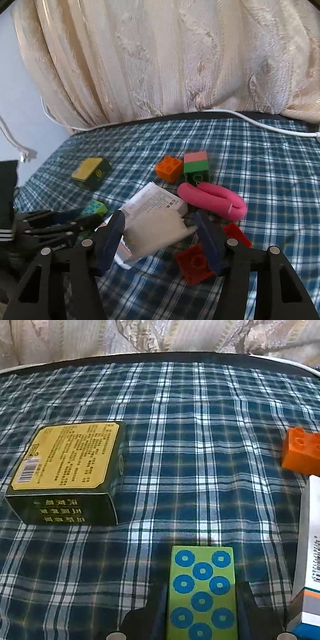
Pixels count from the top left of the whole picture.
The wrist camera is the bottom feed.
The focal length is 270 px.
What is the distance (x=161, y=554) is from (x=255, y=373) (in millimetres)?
279

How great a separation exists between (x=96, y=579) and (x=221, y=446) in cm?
13.3

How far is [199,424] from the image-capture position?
0.737 feet

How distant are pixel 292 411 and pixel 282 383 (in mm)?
72

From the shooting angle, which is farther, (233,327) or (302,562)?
(233,327)

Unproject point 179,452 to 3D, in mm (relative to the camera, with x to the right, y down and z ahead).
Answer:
(15, -21, 199)

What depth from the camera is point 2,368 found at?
36.2cm

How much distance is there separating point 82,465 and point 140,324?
11.04 inches

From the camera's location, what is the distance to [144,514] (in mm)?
161

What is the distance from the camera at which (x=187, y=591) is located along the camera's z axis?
4.28 inches

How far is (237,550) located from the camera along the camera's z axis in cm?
13.9

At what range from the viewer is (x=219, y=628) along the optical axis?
0.310 feet

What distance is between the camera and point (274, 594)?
0.388 ft

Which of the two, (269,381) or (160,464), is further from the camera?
(269,381)

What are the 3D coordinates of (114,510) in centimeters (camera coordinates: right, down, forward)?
(-2.5, 1.6, 14.5)

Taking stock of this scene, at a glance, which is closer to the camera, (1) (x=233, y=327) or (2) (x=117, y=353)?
(1) (x=233, y=327)

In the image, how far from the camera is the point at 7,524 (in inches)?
6.23
